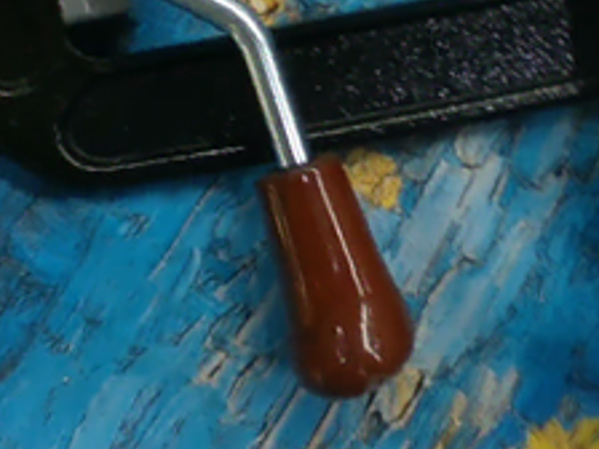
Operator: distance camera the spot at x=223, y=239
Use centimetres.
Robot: About 41.5 cm from the camera.
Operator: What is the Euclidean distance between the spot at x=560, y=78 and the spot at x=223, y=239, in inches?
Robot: Best guess: 5.0 in.
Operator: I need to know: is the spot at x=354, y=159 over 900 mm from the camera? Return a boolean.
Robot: false
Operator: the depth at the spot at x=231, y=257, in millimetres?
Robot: Roughly 414 mm.
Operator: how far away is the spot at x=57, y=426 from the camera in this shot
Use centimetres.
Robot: It's 41.2 cm away.
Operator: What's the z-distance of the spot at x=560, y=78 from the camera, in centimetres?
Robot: Roughly 40.7 cm.
